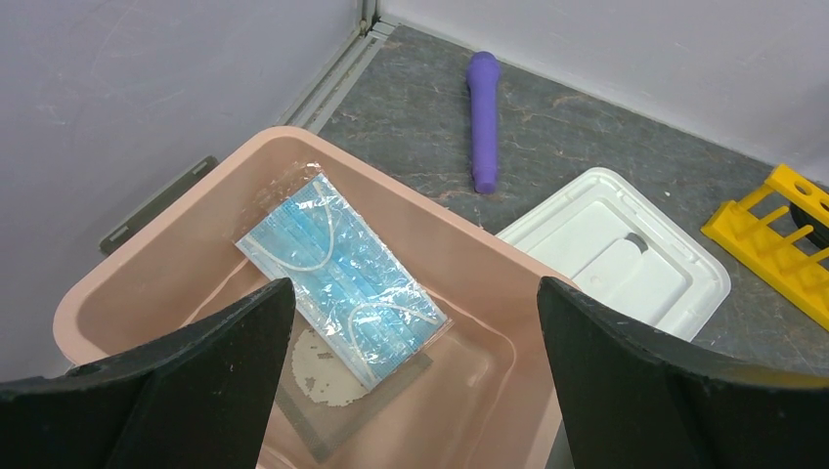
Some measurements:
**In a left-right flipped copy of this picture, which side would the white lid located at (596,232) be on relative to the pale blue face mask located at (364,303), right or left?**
left

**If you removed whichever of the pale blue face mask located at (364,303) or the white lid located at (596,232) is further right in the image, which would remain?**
the pale blue face mask

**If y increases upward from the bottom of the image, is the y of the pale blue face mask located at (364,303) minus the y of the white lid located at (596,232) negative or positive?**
negative

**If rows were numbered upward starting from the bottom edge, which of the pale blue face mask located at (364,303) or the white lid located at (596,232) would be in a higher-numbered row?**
the white lid

